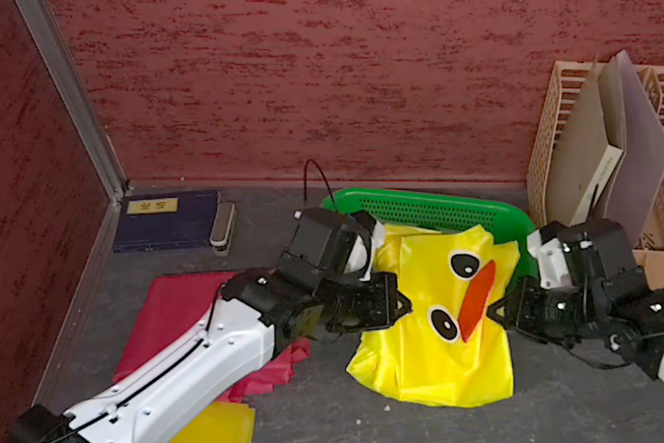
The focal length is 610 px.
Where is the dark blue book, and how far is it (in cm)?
(180, 221), 115.1 cm
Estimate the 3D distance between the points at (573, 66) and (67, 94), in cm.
87.5
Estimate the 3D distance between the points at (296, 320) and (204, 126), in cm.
69.6
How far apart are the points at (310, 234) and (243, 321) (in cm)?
12.0
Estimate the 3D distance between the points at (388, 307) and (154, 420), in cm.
30.9
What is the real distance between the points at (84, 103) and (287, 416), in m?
0.661
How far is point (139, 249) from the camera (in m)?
1.120
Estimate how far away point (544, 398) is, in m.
0.950
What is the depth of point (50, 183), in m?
1.031
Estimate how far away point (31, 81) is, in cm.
97.2
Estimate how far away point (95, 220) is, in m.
1.212
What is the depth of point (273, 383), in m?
0.935
